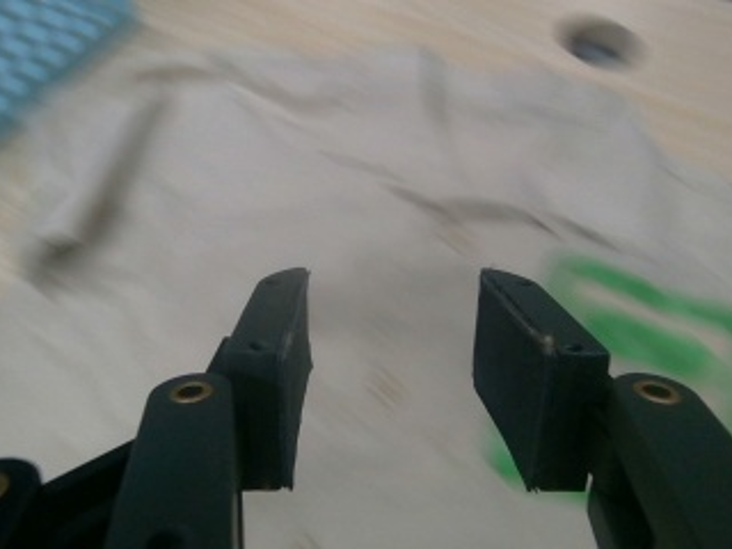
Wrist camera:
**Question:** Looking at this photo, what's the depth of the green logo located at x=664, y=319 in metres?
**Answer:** About 0.240 metres

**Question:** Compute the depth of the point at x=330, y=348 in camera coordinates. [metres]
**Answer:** About 0.233 metres

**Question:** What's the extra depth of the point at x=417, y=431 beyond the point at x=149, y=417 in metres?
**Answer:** About 0.154 metres

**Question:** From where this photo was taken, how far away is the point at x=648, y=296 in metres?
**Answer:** About 0.246 metres

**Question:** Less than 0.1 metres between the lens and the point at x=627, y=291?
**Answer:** No

